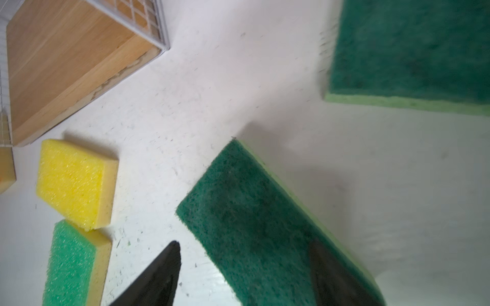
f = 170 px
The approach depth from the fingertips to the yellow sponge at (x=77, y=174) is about 0.090 metres.
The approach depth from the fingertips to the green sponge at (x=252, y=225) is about 0.014 metres.
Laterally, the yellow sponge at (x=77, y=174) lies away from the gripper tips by 0.173 metres left.
